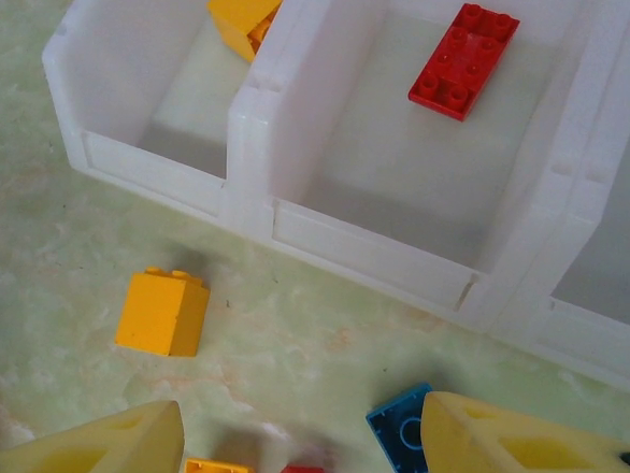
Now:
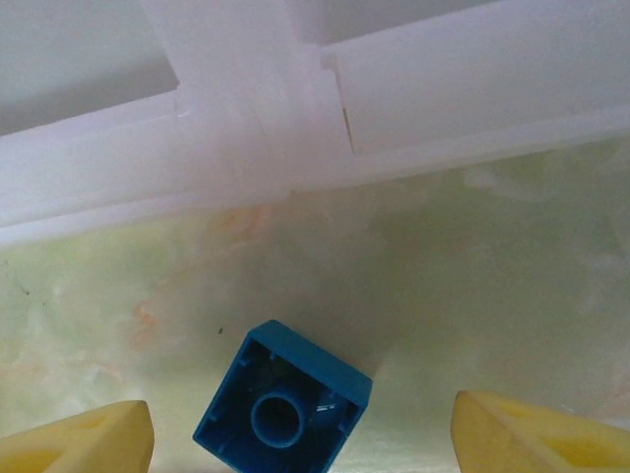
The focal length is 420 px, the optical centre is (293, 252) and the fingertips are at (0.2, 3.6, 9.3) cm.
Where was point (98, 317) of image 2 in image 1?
[313, 320]
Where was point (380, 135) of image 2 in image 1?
[553, 343]
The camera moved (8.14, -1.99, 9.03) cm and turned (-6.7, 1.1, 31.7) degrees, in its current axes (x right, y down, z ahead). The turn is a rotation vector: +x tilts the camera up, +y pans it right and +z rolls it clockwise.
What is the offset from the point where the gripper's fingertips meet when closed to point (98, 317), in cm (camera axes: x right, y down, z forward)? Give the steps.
Same point in image 1: (313, 320)
Lens distortion: small
With the camera's turn undone = (313, 320) rotated by (6.7, -1.1, -31.7) degrees = (324, 255)
Disparity in x = 324 − 98 = 226 px
Pixels from centre = 324 − 293 = 31 px
Depth = (focal length × move right − pixels from centre × move ahead) ÷ disparity = (420 × 8.14 − 31 × 9.03) ÷ 226 = (3418.8 − 279.93) ÷ 226 = 3138.87 ÷ 226 = 13.9 cm
Right of the camera = (x − centre x) × depth ÷ focal length = (98 − 293) × 13.9 ÷ 420 = -6.5 cm
Down from the camera = (y − centre y) × depth ÷ focal length = (317 − 252) × 13.9 ÷ 420 = 2.2 cm
From the fingertips = (right, down, depth) − fingertips = (-6.5, 2.2, 13.9) − (0.2, 3.6, 9.3) = (-6.7, -1.4, 4.6) cm
Between the fingers? no
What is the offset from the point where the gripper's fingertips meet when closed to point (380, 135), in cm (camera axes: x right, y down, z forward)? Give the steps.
Same point in image 1: (553, 343)
Lens distortion: small
With the camera's turn undone = (553, 343) rotated by (6.7, -1.1, -31.7) degrees = (538, 149)
Disparity in x = 538 − 380 = 158 px
Pixels from centre = 538 − 293 = 245 px
Depth = (focal length × move right − pixels from centre × move ahead) ÷ disparity = (420 × 8.14 − 245 × 9.03) ÷ 158 = (3418.8 − 2212.35) ÷ 158 = 1206.45 ÷ 158 = 7.6 cm
Right of the camera = (x − centre x) × depth ÷ focal length = (380 − 293) × 7.6 ÷ 420 = 1.6 cm
Down from the camera = (y − centre y) × depth ÷ focal length = (135 − 252) × 7.6 ÷ 420 = -2.1 cm
From the fingertips = (right, down, depth) − fingertips = (1.6, -2.1, 7.6) − (0.2, 3.6, 9.3) = (1.4, -5.7, -1.7) cm
Between the fingers? no
